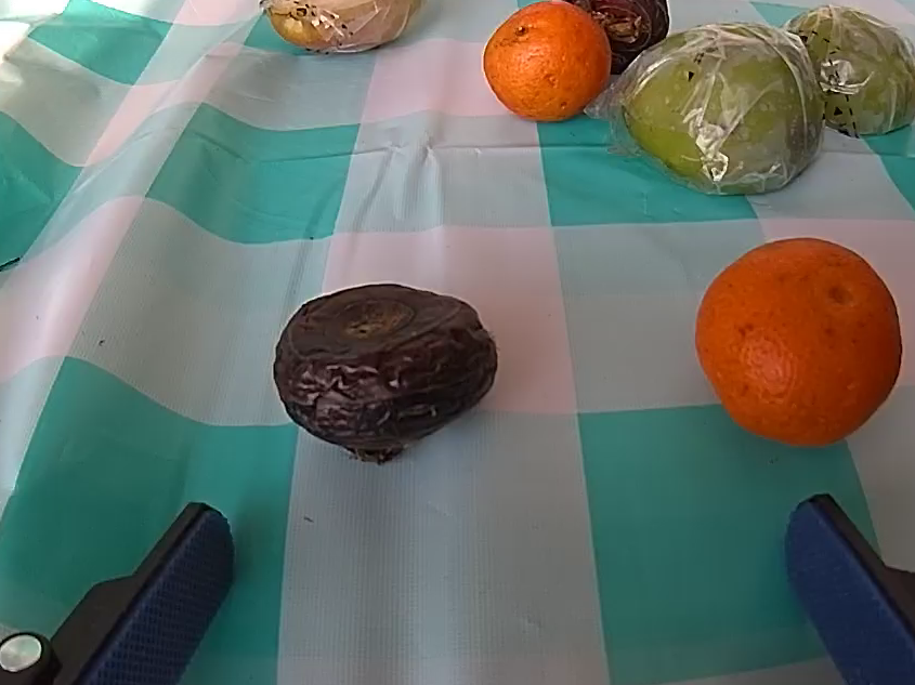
[request] If a strip of tape covers one side edge of the picture far enough to hide the dark round fruit at [371, 367] but not the small orange at [798, 347], which edge is it on: right or left?
[reply] Left.
[request] If the arm on the image's left takes whichever of the two is further left, which does it take, the dark round fruit at [371, 367] or the small orange at [798, 347]?
[reply] The dark round fruit.
